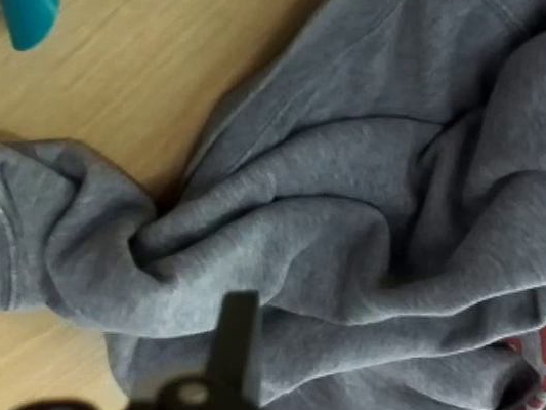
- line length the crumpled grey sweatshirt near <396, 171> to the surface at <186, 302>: 12.6 centimetres
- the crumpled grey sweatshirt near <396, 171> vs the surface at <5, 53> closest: The surface at <5, 53>
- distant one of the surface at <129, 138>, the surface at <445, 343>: The surface at <445, 343>
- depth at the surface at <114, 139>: 35.1 centimetres
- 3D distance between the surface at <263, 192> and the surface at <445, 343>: 14.2 centimetres
